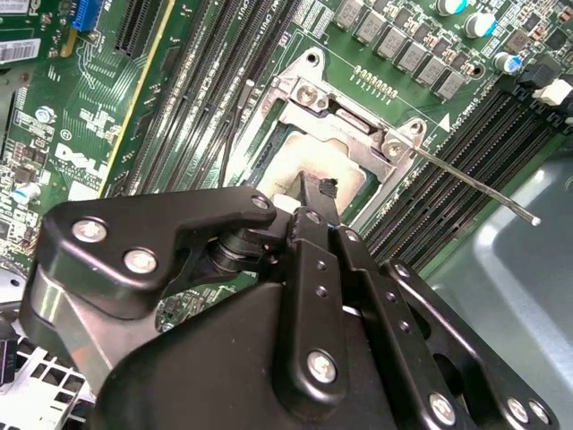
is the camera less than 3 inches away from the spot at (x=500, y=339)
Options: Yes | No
No
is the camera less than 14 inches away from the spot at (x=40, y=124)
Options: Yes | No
Yes
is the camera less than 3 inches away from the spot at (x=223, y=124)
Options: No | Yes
No
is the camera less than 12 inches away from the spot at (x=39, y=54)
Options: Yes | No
Yes
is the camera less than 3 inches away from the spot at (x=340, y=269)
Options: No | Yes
No
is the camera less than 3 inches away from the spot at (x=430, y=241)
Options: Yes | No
No
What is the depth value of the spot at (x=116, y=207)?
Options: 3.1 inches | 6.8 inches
3.1 inches
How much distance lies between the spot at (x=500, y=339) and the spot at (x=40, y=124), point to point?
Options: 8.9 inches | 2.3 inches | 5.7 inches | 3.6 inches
8.9 inches
